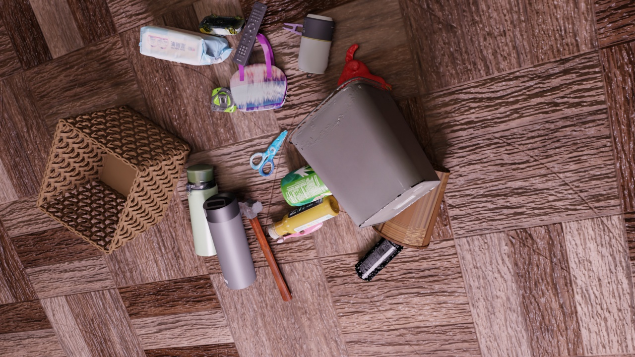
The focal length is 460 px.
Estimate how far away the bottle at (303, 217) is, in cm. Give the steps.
Opposite edges: (268, 233), (337, 202)
True span across the line of sight ≈ 18.3 cm
Span in the image = √((337 - 268)² + (233 - 202)²) = 76 px
Depth = focal length · true span / span in the image = 460 · 18.3 / 76 = 110.8 cm
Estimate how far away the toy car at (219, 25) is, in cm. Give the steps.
Opposite edges: (199, 24), (243, 27)
True span across the line of sight ≈ 10.0 cm
Span in the image = √((243 - 199)² + (27 - 24)²) = 44 px
Depth = focal length · true span / span in the image = 460 · 10.0 / 44 = 104.5 cm
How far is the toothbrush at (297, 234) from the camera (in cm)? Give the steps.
Opposite edges: (277, 242), (322, 225)
True span across the line of sight ≈ 12.1 cm
Span in the image = √((322 - 277)² + (242 - 225)²) = 48 px
Depth = focal length · true span / span in the image = 460 · 12.1 / 48 = 116.0 cm
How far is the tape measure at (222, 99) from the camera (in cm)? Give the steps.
Opposite edges: (210, 106), (236, 106)
True span across the line of sight ≈ 6.1 cm
Span in the image = 236 - 210 = 26 px
Depth = focal length · true span / span in the image = 460 · 6.1 / 26 = 107.9 cm
